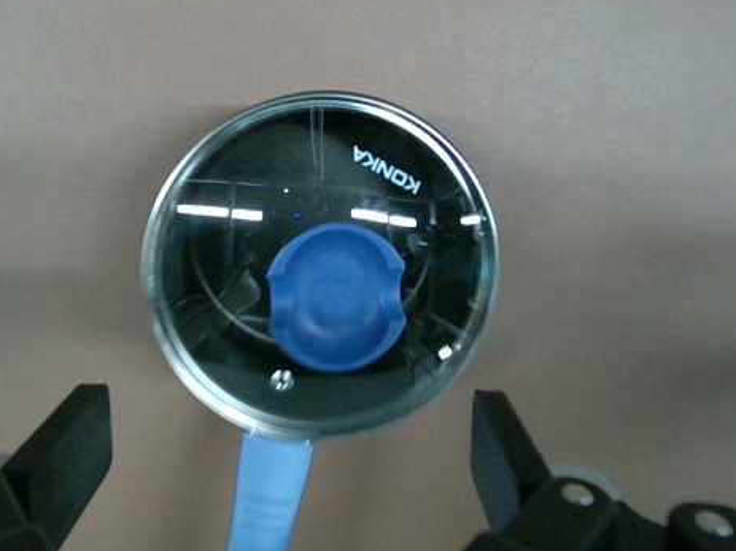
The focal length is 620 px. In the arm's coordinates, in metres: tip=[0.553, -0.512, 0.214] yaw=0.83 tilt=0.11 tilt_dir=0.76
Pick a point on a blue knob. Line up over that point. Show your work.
Blue knob: at (333, 299)
Where the gripper would land: (282, 327)
Gap right in the picture ≈ 0.021 m
Gap up in the picture ≈ 0.010 m
Picture right, in the arm's axes = (cos(yaw), sin(yaw)) = (cos(0.83), sin(0.83)) = (0.675, 0.738)
Picture up, in the arm's axes = (-sin(yaw), cos(yaw)) = (-0.738, 0.675)
Move = gap right * picture right + gap up * picture up = 0.021 * (0.675, 0.738) + 0.010 * (-0.738, 0.675) = (0.007, 0.022) m
Target = tip + move = (0.553, -0.512) + (0.007, 0.022) = (0.560, -0.490) m
Distance to move = sqrt(0.007^2 + 0.022^2) = 0.023 m
Lined up before moving (within 0.02 m)? 0.023 >= 0.02, so no
